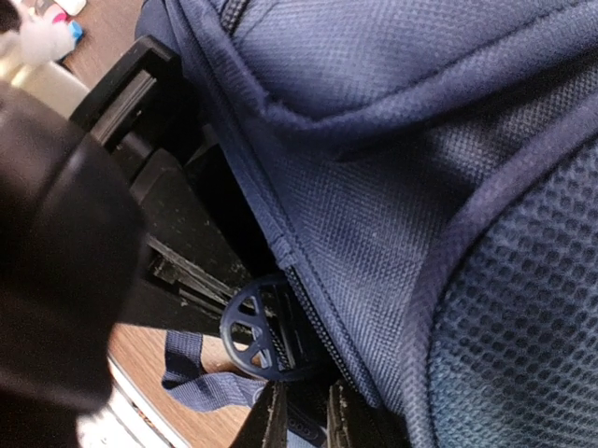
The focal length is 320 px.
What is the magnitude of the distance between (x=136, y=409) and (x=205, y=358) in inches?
3.56

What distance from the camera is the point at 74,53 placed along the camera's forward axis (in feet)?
0.712

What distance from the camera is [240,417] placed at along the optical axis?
181mm

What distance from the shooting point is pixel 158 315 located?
82 millimetres

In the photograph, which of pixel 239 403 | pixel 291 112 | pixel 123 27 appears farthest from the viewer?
pixel 123 27

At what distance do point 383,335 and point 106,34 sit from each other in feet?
1.014

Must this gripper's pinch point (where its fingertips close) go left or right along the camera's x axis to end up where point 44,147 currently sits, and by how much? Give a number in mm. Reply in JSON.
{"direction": "left", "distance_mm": 38}

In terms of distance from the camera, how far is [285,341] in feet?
0.296

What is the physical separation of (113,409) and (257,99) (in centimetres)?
27.0

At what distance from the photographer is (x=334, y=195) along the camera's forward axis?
0.063 meters

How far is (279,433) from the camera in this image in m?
0.068

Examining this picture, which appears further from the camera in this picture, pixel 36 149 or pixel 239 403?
pixel 239 403

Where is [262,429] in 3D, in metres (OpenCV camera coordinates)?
(-0.010, 0.049, 0.064)

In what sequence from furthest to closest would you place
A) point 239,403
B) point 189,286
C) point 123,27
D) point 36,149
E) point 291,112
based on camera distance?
point 123,27 → point 239,403 → point 189,286 → point 291,112 → point 36,149

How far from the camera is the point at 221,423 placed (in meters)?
0.183

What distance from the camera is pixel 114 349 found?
0.199 m

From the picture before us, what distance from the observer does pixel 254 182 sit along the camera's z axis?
0.076 metres

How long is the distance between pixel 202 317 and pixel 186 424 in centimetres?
16.3

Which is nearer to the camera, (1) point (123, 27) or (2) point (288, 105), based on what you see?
(2) point (288, 105)

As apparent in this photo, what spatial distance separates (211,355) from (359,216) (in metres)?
0.165

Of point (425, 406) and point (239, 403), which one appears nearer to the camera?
point (425, 406)

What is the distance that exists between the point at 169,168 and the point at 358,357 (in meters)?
0.065

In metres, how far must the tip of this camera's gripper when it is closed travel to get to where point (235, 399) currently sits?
0.106

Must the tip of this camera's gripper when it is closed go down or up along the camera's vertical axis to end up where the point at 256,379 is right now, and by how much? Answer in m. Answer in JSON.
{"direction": "down", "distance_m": 0.034}

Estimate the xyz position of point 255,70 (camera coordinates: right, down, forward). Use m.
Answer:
(-0.011, -0.034, 0.064)

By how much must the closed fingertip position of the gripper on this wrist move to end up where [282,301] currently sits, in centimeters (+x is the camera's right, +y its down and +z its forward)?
(-0.8, -3.1, 0.0)

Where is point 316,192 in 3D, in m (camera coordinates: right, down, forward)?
(0.003, -0.006, 0.066)
